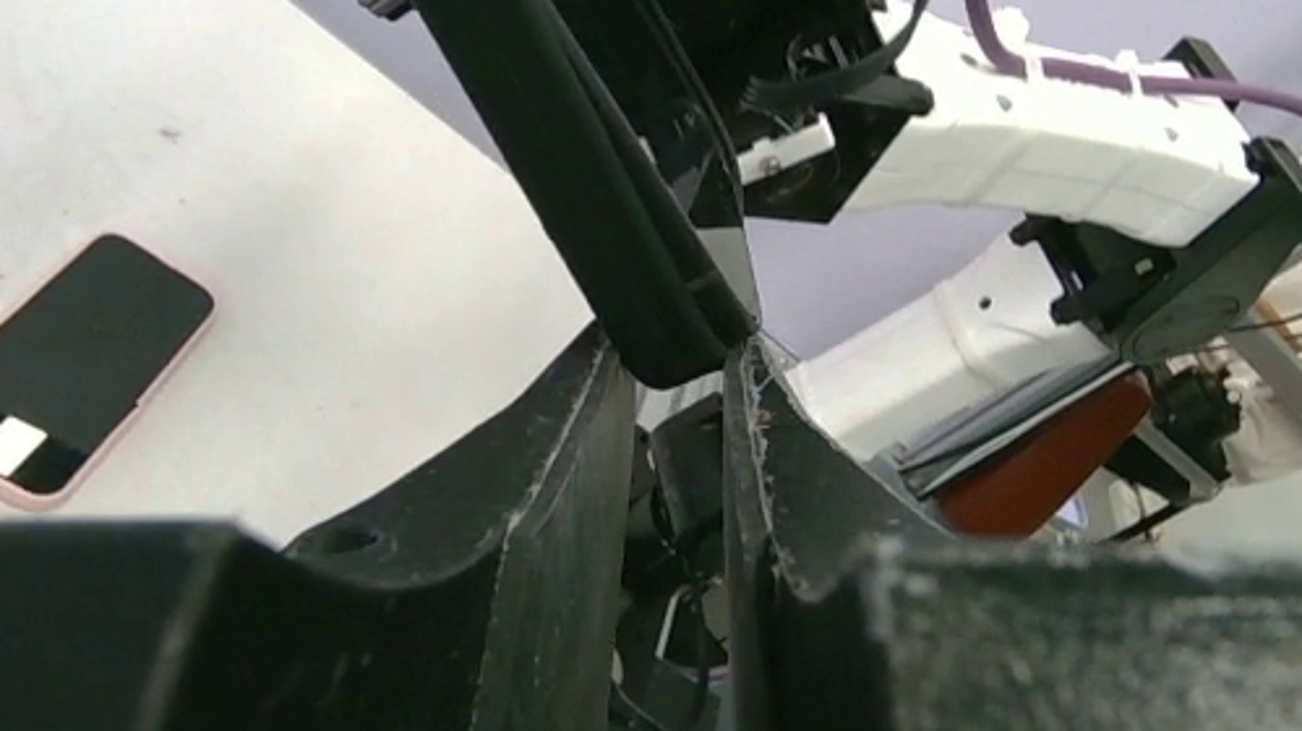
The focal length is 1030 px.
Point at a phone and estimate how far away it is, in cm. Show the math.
Location: (37, 403)
Edges: (2, 321), (125, 426)
Span in pixels = √((125 - 2)² + (426 - 321)²) = 162 px
Actual span ≈ 7.5 cm
Distance from the camera = focal length × actual span / span in pixels = 1030 × 7.5 / 162 = 47.7 cm
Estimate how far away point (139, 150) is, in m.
0.595
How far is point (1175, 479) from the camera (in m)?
1.550
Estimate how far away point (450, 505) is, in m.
0.083
